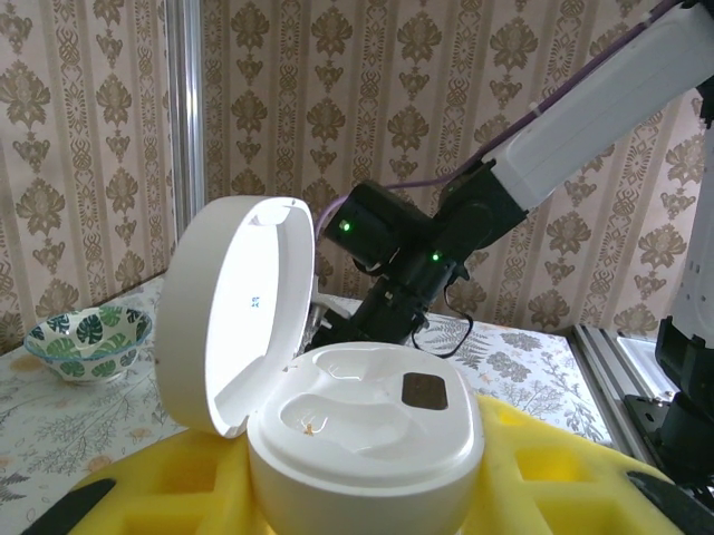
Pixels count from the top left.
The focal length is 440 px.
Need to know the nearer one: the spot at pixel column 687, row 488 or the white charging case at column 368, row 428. white charging case at column 368, row 428
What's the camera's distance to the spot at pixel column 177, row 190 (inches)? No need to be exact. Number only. 32
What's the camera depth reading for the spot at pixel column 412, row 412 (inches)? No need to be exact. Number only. 3
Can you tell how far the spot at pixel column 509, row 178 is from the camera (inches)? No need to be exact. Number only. 14
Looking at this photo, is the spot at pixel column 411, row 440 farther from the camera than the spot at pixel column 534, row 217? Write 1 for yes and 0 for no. 0
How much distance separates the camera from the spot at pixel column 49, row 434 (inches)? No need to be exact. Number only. 16
